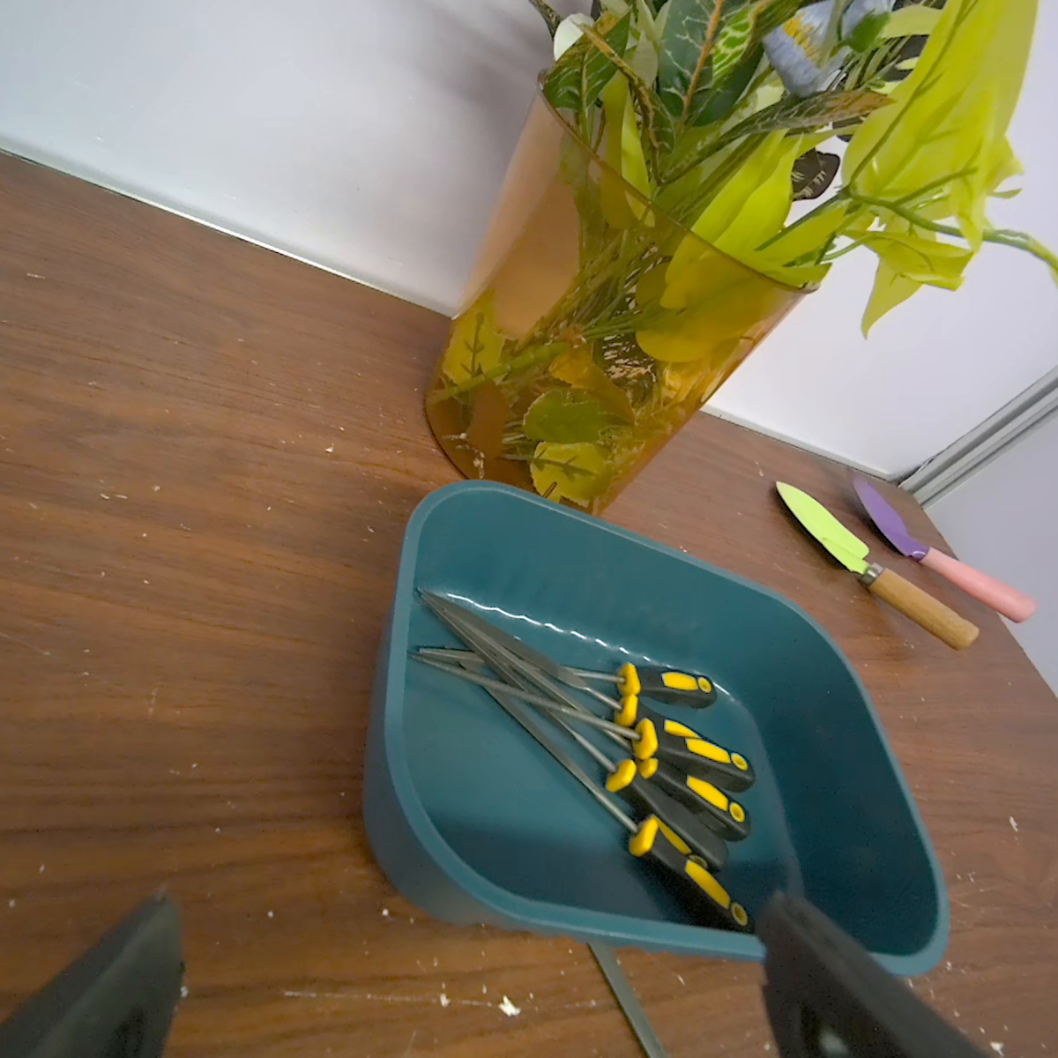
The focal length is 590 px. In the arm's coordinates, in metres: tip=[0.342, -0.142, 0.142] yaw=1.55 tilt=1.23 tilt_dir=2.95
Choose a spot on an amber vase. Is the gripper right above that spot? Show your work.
Amber vase: pixel (612, 321)
Spot straight below the gripper: (285, 1015)
Error right in the image: about 0.084 m
Error up in the image: about 0.254 m
Image right, in the arm's axes = (cos(yaw), sin(yaw)) = (cos(1.55), sin(1.55)) = (0.021, 1.000)
Image up, in the arm's axes = (-sin(yaw), cos(yaw)) = (-1.000, 0.021)
Move = error right * image right + error up * image up = 0.084 * (0.021, 1.000) + 0.254 * (-1.000, 0.021) = (-0.252, 0.089) m
New position = tip + move = (0.342, -0.142) + (-0.252, 0.089) = (0.090, -0.053) m
Distance to move = sqrt((-0.252)^2 + 0.089^2) = 0.267 m
Lined up (within 0.02 m)? 0.267 >= 0.02, so no
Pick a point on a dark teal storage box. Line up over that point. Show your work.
Dark teal storage box: pixel (494, 843)
Spot straight below the gripper: (285, 1015)
Error right in the image: about 0.072 m
Error up in the image: about 0.057 m
Image right, in the arm's axes = (cos(yaw), sin(yaw)) = (cos(1.55), sin(1.55)) = (0.021, 1.000)
Image up, in the arm's axes = (-sin(yaw), cos(yaw)) = (-1.000, 0.021)
Move = error right * image right + error up * image up = 0.072 * (0.021, 1.000) + 0.057 * (-1.000, 0.021) = (-0.055, 0.073) m
New position = tip + move = (0.342, -0.142) + (-0.055, 0.073) = (0.287, -0.069) m
Distance to move = sqrt((-0.055)^2 + 0.073^2) = 0.091 m
Lined up to begin with (within 0.02 m)? 0.091 >= 0.02, so no
